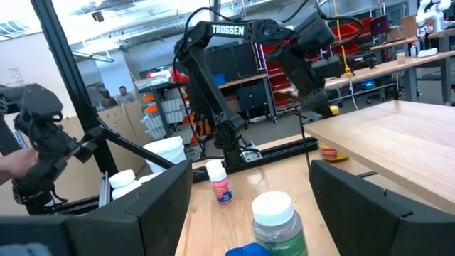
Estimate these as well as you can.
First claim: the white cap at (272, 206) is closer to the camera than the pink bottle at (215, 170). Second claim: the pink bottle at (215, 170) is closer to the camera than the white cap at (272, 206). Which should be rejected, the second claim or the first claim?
The second claim.
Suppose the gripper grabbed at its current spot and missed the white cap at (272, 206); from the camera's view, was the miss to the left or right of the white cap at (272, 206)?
Left.
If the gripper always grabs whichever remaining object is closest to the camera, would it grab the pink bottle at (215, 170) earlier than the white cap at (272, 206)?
No.
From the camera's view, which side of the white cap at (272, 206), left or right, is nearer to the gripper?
Left.
